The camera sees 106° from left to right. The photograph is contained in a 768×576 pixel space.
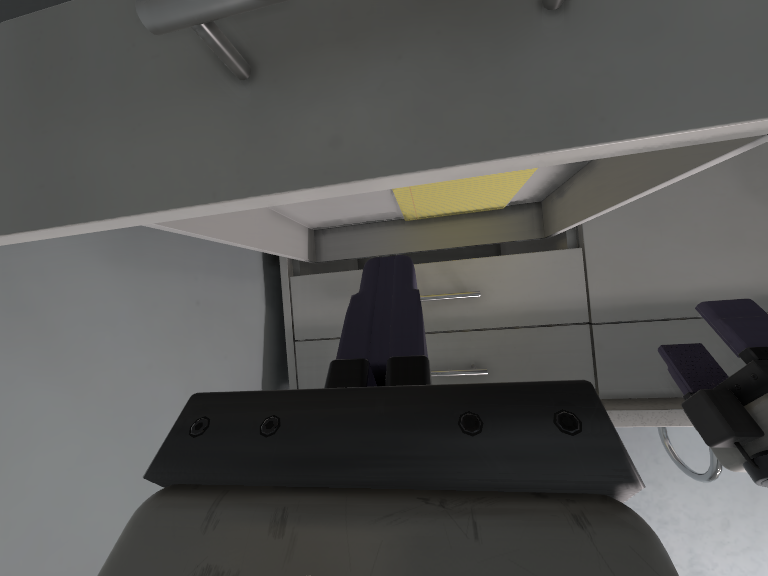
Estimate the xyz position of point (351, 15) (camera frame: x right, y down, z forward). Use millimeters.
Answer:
(-17, -143, 152)

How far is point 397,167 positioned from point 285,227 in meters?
0.46

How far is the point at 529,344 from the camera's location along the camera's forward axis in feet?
1.86

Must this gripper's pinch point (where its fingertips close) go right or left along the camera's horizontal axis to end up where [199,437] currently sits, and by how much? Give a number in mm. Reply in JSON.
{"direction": "left", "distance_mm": 46}

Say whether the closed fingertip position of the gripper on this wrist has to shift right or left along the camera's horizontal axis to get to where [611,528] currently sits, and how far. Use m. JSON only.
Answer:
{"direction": "right", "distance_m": 0.029}

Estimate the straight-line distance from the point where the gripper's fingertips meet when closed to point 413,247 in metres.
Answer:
0.54

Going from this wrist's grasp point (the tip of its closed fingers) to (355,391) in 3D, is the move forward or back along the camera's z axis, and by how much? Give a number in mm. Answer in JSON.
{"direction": "back", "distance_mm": 64}

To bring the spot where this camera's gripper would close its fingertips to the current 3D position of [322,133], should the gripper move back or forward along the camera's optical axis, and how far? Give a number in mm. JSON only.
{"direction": "forward", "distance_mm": 23}

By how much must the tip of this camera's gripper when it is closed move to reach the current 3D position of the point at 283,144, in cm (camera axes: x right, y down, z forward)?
(-6.0, -7.9, 2.7)

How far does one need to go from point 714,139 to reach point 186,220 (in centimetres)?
42.8

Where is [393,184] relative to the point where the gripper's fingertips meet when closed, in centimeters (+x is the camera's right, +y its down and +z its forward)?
(0.0, -5.7, 2.7)

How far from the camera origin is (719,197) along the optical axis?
516 millimetres

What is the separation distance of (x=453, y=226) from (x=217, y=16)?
57.0 centimetres

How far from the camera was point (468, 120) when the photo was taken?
0.14 metres

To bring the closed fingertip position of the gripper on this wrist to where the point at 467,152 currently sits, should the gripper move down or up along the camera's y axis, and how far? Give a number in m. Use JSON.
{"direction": "up", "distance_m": 0.067}

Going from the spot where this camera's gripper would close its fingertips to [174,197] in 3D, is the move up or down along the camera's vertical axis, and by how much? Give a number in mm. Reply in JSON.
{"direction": "up", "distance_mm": 53}

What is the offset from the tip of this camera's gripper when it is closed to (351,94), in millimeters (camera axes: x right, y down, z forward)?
(-22, -102, 20)

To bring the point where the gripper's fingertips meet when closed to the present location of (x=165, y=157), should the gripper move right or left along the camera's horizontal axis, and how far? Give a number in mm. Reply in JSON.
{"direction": "left", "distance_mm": 133}

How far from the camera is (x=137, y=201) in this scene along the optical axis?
17.3 centimetres

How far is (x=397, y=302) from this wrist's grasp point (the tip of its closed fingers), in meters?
0.04
